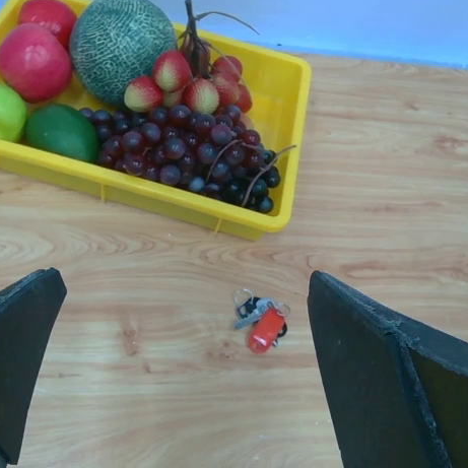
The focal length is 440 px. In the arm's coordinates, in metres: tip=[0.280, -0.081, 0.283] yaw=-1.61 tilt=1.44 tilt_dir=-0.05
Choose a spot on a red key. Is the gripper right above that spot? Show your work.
Red key: at (267, 328)
Going straight down, the gripper lands at: (144, 409)
Error right in the image ~ 0.113 m
Error up in the image ~ 0.074 m
Image right, in the arm's axes = (cos(yaw), sin(yaw)) = (cos(-1.61), sin(-1.61)) = (-0.039, -0.999)
Image up, in the arm's axes = (-sin(yaw), cos(yaw)) = (0.999, -0.039)
Move = error right * image right + error up * image up = 0.113 * (-0.039, -0.999) + 0.074 * (0.999, -0.039) = (0.070, -0.116) m
Goal = tip + move = (0.280, -0.081) + (0.070, -0.116) = (0.350, -0.197) m
Length of the move = sqrt(0.070**2 + (-0.116)**2) = 0.135 m
Lined up (within 0.02 m)? 0.135 >= 0.02, so no
